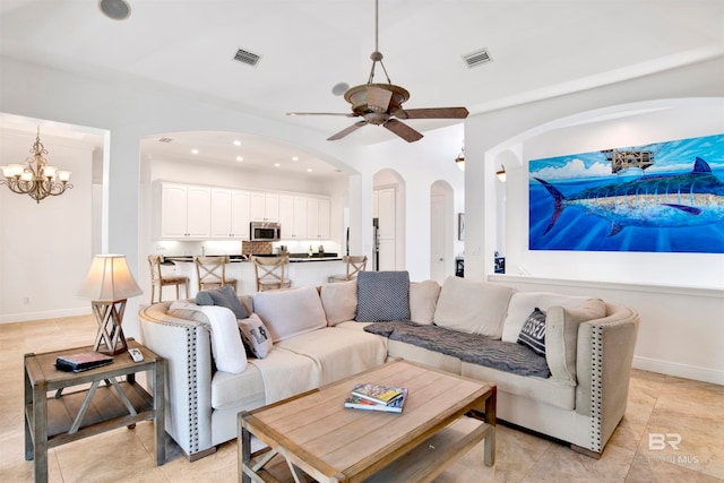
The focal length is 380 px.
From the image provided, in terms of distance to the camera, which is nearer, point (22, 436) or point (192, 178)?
point (22, 436)

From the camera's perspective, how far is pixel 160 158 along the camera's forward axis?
7074 mm

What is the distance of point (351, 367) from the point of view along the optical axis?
301cm

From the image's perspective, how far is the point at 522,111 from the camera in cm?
444

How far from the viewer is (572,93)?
4059 millimetres

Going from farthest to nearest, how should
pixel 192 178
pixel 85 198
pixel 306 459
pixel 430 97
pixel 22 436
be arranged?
pixel 192 178 → pixel 85 198 → pixel 430 97 → pixel 22 436 → pixel 306 459

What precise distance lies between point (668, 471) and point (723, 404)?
1412mm

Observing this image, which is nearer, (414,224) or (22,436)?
(22,436)

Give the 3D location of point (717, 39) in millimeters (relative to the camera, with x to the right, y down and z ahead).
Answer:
(2823, -1607, 3008)

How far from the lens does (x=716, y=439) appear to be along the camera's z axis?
2500mm

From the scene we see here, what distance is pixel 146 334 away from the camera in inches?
101

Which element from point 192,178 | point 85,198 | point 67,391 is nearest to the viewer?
point 67,391

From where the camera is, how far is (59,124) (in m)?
3.39

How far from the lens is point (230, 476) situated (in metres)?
2.10

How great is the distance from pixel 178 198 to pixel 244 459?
6.24 metres

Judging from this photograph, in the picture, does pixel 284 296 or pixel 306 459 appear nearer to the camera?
pixel 306 459

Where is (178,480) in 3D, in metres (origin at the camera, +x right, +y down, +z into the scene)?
(-1.00, 1.30, 2.07)

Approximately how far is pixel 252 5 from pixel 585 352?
139 inches

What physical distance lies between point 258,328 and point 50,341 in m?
3.70

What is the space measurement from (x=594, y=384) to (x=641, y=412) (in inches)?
41.5

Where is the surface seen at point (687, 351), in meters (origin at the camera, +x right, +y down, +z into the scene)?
(3.08, 1.04, 3.59)

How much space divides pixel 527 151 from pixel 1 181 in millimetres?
7450

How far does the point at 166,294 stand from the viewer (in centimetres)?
697
